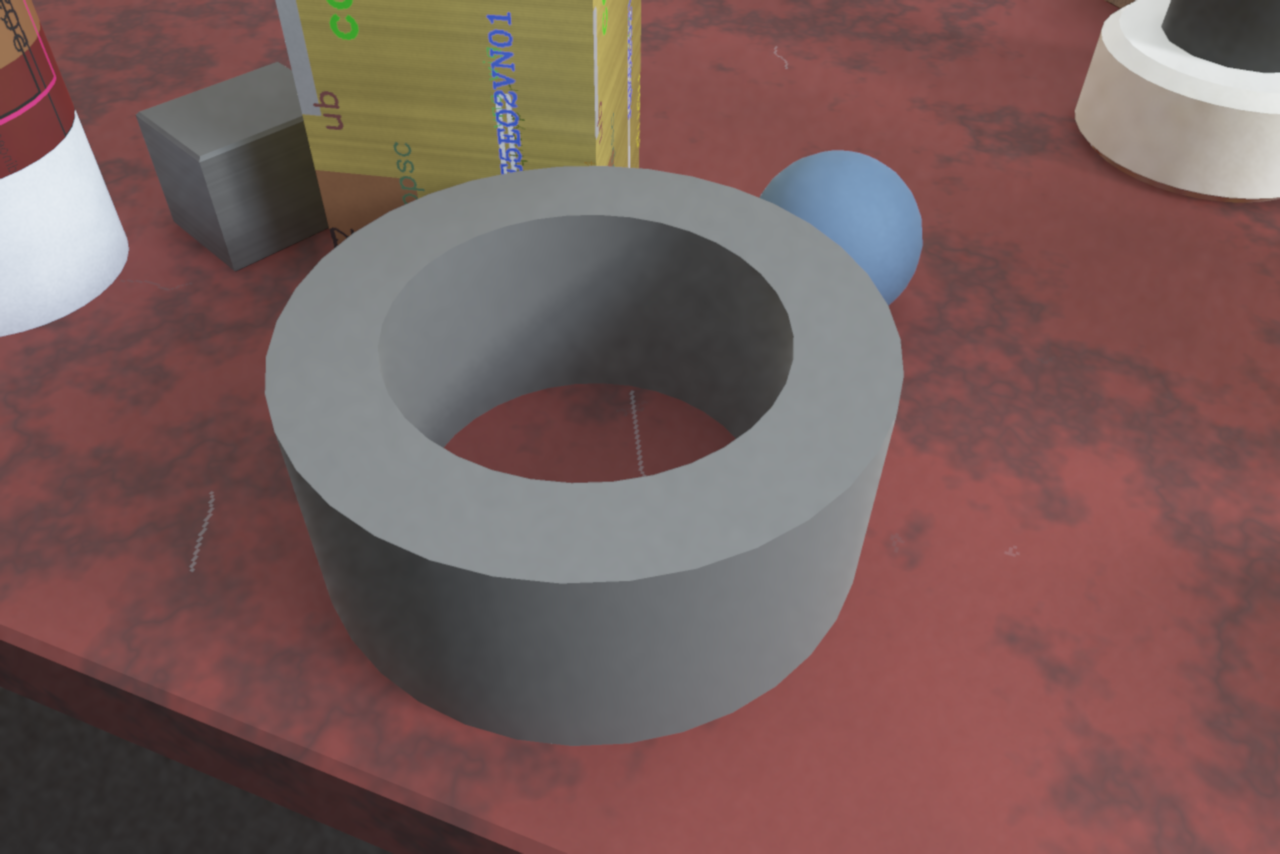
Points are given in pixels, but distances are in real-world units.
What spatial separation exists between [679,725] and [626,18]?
170 millimetres

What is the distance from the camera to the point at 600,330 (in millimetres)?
240

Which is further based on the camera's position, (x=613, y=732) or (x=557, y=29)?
(x=557, y=29)

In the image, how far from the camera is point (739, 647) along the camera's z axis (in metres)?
0.17

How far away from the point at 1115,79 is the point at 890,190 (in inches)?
4.77

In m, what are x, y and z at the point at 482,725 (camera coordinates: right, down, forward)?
(-0.028, 0.053, 0.185)

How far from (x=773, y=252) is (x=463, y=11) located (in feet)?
0.27

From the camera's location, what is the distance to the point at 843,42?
387mm

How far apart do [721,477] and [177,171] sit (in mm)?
188

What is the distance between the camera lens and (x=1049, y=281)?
283 millimetres

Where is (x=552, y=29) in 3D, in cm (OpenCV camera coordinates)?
(-1.8, -8.3, 21.6)

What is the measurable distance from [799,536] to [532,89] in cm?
12.2

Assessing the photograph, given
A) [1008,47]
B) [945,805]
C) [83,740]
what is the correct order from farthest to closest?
[83,740] → [1008,47] → [945,805]

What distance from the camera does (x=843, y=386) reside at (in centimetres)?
18.1

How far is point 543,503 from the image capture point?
0.528 ft

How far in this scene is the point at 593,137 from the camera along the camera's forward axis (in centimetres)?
23.2

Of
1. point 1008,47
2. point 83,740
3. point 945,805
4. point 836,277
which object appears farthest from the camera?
point 83,740

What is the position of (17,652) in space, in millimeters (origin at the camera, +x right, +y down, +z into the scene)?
(-121, 44, 202)

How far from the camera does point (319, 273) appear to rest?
0.664 feet

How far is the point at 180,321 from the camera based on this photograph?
0.875ft

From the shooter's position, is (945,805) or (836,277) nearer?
(945,805)

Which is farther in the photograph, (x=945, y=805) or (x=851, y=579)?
(x=851, y=579)

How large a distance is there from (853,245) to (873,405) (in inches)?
2.83
